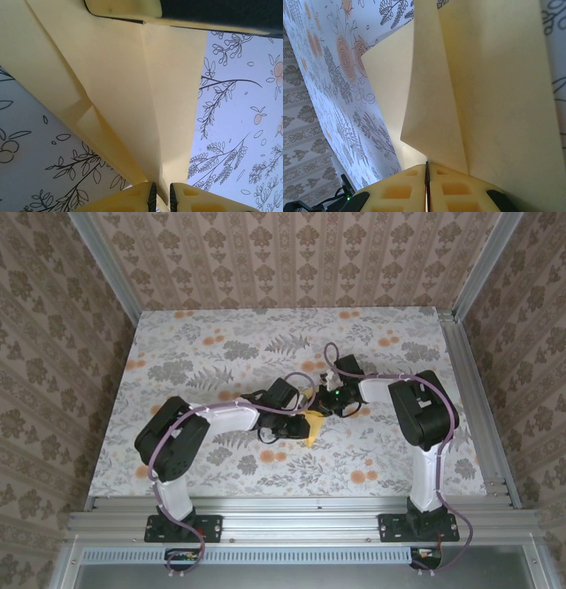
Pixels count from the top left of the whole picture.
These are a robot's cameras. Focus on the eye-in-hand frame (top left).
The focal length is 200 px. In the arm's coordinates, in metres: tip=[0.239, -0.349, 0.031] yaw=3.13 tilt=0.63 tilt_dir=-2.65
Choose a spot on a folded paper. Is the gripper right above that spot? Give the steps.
Folded paper: pixel (121, 96)
Where the gripper would land: (154, 185)
Error right in the picture ≈ -0.013 m
Error up in the picture ≈ 0.044 m
Picture right, in the arm's axes = (cos(yaw), sin(yaw)) = (cos(3.13), sin(3.13)) = (-1.000, 0.012)
Picture up, in the arm's axes = (-sin(yaw), cos(yaw)) = (-0.012, -1.000)
Move = error right × picture right + error up × picture up = -0.013 × (-1.000, 0.012) + 0.044 × (-0.012, -1.000) = (0.012, -0.044) m
New position = tip + move = (0.239, -0.349) + (0.012, -0.044) = (0.251, -0.393) m
Length of the move = √(0.012² + (-0.044)²) = 0.046 m
Lined up (within 0.02 m)? 0.046 ≥ 0.02, so no
